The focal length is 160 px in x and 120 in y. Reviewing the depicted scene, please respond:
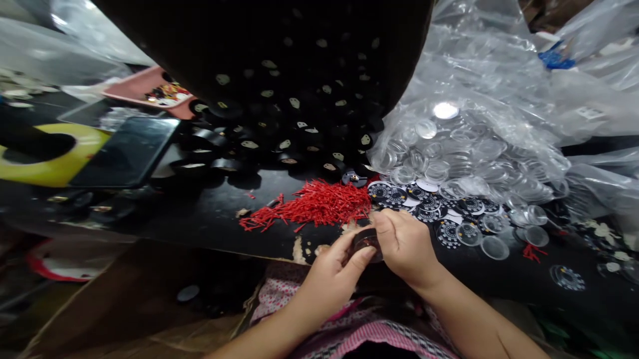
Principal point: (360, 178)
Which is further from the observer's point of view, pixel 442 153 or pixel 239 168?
pixel 442 153

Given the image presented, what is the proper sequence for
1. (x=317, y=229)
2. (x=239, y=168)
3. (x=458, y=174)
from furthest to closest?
(x=458, y=174) > (x=239, y=168) > (x=317, y=229)

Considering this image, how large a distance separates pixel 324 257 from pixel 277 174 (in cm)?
21.9

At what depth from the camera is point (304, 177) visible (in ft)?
1.016

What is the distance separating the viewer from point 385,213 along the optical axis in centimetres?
19.2

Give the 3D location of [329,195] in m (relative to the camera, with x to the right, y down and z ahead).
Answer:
(-0.052, 0.038, 0.273)

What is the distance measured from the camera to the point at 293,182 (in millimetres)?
307

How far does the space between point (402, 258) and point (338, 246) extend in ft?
0.244

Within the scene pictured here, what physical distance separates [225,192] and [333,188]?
0.194m

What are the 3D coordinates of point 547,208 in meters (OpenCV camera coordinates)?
(0.405, 0.088, 0.346)

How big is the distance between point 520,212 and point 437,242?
0.683 feet

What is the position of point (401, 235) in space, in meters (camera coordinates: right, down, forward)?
(0.045, 0.084, 0.176)

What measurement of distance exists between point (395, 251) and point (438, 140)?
0.919ft

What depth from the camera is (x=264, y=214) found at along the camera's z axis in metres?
0.264

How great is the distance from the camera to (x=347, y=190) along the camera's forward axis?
27.8 cm

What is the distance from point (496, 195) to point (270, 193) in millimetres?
426

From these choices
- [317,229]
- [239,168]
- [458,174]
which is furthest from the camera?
[458,174]

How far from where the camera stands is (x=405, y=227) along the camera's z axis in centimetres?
17.8

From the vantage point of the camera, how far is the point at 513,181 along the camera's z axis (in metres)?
0.328

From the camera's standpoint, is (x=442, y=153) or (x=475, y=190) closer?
(x=475, y=190)

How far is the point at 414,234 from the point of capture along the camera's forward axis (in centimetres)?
17.5

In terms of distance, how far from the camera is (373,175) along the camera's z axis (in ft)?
1.044
